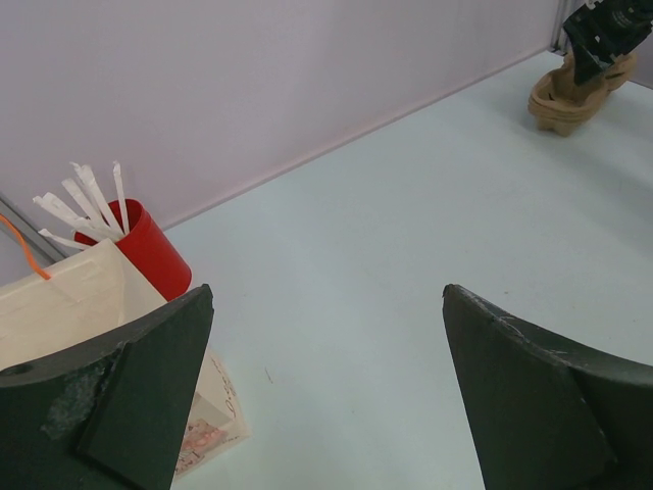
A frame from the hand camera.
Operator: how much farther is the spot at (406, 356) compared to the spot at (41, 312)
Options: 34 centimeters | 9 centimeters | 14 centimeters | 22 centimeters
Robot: 14 centimeters
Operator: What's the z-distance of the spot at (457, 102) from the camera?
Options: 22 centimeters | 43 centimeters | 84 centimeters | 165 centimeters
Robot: 84 centimeters
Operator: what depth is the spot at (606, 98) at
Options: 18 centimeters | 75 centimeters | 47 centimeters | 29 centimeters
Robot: 75 centimeters
